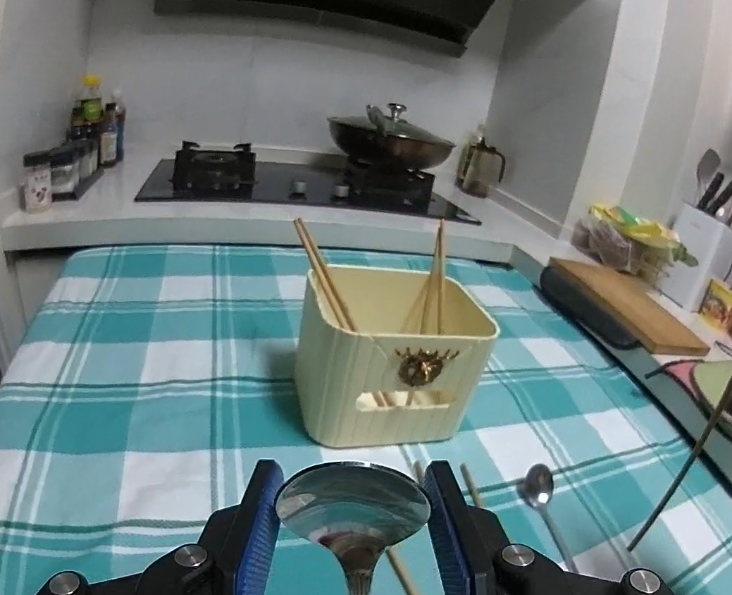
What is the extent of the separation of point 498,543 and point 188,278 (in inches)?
23.94

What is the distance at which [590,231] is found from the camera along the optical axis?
99.3cm

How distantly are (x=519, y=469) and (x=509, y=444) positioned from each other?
0.116 feet

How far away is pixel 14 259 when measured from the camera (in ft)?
1.953

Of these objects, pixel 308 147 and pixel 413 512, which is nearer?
pixel 413 512

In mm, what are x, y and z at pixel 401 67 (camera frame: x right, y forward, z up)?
(111, 1209, 715)

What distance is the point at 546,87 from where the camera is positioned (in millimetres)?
1085

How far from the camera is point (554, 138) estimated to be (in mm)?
1073

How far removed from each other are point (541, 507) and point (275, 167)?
3.382 feet

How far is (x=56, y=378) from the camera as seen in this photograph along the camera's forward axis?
0.367 m

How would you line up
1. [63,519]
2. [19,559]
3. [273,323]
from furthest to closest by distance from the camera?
[273,323] > [63,519] > [19,559]

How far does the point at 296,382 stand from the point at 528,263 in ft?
2.045

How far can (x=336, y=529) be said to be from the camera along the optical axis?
96 millimetres

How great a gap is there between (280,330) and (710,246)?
98.9 centimetres

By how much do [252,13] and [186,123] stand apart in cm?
37.3

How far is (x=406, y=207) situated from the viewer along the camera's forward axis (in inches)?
37.70

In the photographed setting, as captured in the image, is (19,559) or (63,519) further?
(63,519)

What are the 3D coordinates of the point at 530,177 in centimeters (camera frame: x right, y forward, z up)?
(47.5, 117.3, 36.0)

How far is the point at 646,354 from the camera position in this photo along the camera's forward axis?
0.574 metres

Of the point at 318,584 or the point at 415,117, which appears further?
the point at 415,117

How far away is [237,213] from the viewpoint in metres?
0.731

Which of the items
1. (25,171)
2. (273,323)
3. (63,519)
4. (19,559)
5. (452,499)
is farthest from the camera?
(25,171)

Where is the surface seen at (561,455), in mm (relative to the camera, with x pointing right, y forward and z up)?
(218, 422, -167)
